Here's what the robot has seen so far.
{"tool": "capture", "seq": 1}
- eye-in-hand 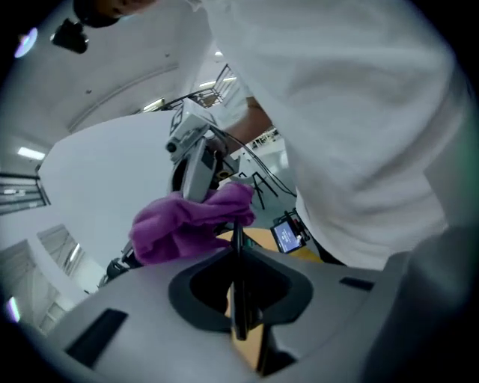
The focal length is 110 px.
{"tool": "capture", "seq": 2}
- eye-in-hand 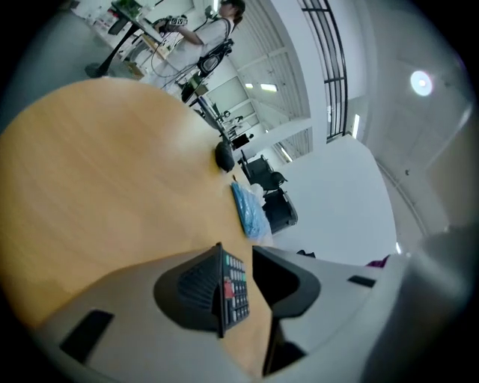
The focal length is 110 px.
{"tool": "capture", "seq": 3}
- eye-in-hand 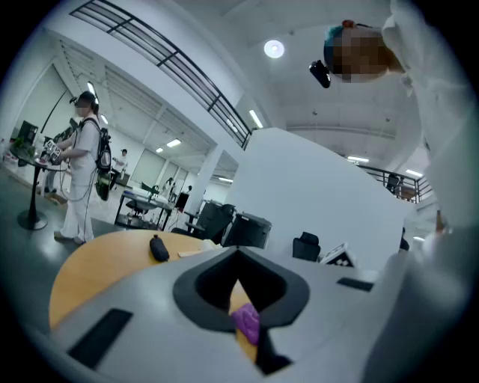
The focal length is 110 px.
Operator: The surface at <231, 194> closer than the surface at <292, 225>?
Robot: no
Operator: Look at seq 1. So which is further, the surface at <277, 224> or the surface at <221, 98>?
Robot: As for the surface at <277, 224> and the surface at <221, 98>, the farther away is the surface at <221, 98>.
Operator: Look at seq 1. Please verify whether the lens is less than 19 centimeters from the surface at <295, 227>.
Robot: no
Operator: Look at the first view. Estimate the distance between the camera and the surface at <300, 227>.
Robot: The camera sees the surface at <300, 227> at a depth of 34.9 centimeters.
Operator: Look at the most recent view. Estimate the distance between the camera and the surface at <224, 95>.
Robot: In camera coordinates, the surface at <224, 95> has a depth of 243.2 centimeters.
